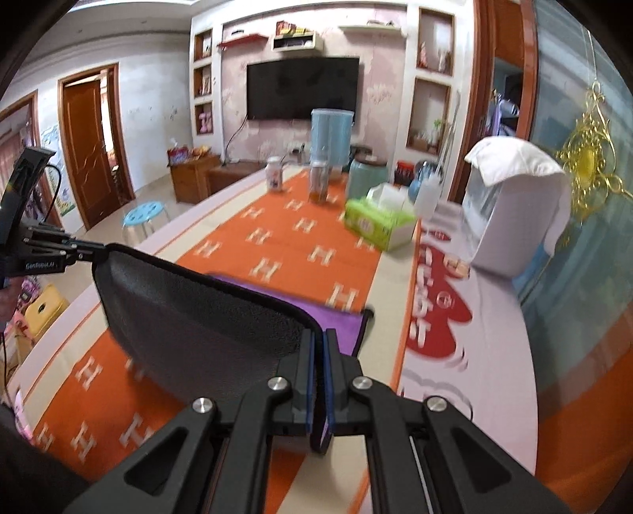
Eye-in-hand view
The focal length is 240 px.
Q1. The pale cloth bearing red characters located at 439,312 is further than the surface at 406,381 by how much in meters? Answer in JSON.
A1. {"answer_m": 0.092}

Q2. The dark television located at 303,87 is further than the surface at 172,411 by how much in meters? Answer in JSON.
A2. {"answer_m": 1.448}

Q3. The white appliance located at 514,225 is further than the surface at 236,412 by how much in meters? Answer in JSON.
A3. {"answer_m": 0.293}

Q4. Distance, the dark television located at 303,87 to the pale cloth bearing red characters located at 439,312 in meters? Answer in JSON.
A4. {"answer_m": 2.149}

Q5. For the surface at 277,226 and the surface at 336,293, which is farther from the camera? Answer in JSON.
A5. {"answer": "surface at 277,226"}

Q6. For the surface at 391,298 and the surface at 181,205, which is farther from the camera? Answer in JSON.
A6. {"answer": "surface at 181,205"}

